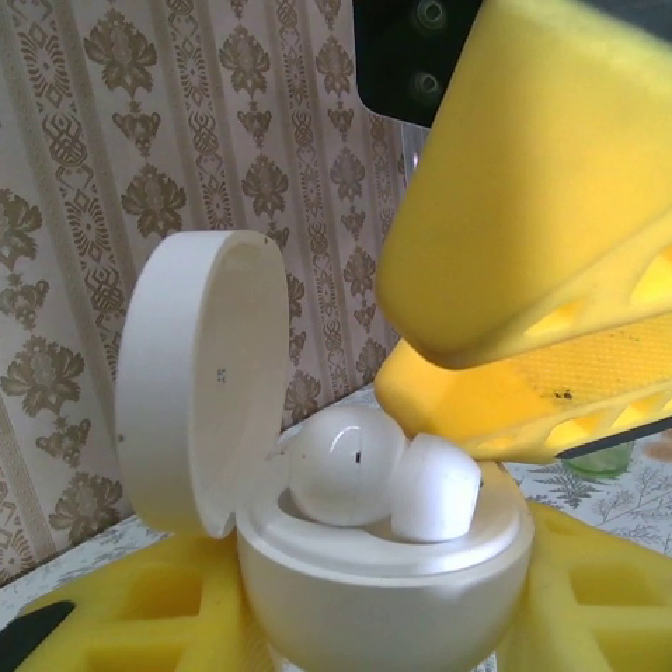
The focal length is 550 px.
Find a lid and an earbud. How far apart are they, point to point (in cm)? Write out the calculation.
Lid: at (178, 387), depth ≈ 6.2 cm
Earbud: at (355, 472), depth ≈ 6.7 cm
Offset in the image plane ≈ 2.3 cm
Depth offset = 6.7 − 6.2 = 0.5 cm
Total distance = √(offset in the image plane² + depth offset²) = √(2.3² + 0.5²) = 2.4 cm
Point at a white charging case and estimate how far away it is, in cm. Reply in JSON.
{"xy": [362, 601], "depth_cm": 6.1}
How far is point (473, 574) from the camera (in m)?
0.063
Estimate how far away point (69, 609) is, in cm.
6.3
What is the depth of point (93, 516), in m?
0.529
